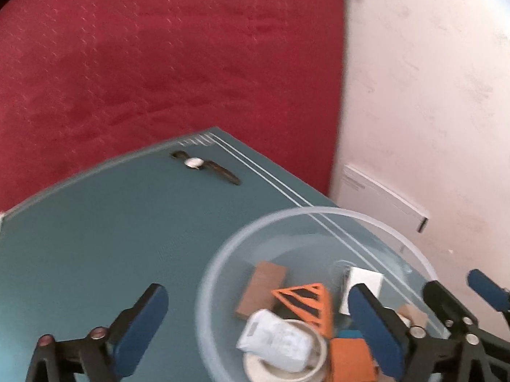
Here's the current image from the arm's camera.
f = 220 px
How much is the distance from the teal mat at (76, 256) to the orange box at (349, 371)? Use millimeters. 324
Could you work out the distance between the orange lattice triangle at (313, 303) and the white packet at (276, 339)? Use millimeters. 40
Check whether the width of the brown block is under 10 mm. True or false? False
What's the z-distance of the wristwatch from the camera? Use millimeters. 358
